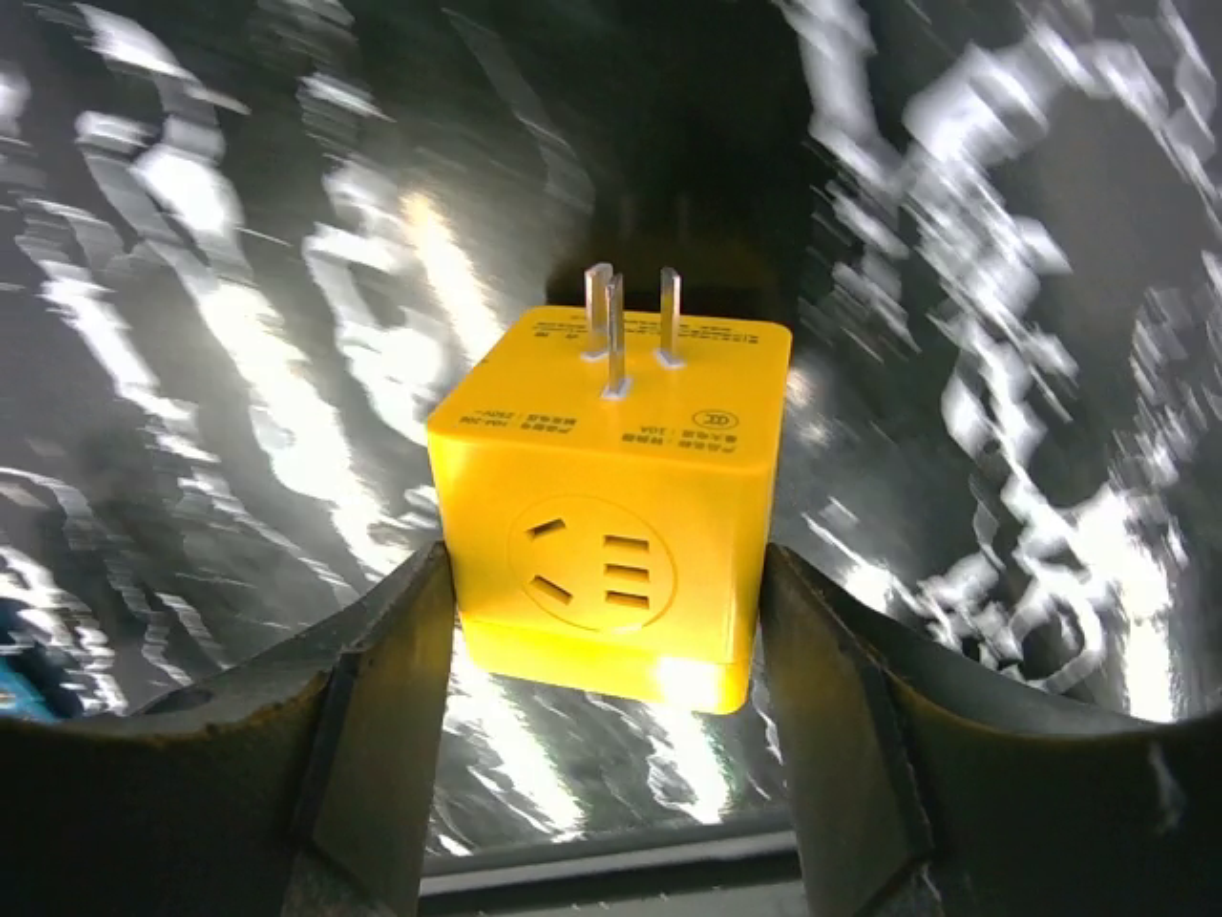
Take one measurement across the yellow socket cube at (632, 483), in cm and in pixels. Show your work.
Real size ≈ 5.7 cm
Opposite edges: (430, 459), (771, 501)
Size in the image = √((771 − 430)² + (501 − 459)²) = 344 px
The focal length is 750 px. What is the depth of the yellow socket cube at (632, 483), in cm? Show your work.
Depth = focal length × real size / size in the image = 750 × 5.7 / 344 = 12.4 cm
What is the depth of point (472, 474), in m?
0.126
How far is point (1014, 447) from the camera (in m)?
0.186
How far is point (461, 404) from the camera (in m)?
0.131
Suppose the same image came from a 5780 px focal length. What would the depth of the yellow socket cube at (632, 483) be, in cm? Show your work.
Depth = focal length × real size / size in the image = 5780 × 5.7 / 344 = 95.8 cm
